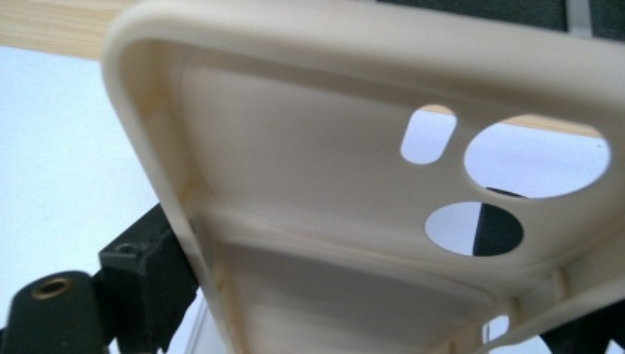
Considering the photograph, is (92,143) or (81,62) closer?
(92,143)

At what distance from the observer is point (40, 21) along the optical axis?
0.281m

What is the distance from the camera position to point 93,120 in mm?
237

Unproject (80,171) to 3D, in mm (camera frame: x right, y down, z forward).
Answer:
(-162, -3, 222)

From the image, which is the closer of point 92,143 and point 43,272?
point 43,272

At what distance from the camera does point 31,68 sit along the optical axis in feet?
0.852

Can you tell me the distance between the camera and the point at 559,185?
200mm

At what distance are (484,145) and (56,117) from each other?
0.310 meters

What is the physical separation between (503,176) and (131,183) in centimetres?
24.4

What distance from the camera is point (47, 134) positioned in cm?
23.5

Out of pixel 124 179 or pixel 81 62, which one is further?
pixel 81 62

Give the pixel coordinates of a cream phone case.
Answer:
(354, 221)

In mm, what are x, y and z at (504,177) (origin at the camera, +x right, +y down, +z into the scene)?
(123, 1, 204)

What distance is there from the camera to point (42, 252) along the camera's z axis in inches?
7.97

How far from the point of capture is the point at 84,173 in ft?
0.725

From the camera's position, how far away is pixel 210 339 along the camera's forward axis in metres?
0.177

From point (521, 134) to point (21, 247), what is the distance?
1.098 ft

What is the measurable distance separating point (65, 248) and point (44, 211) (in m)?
0.033
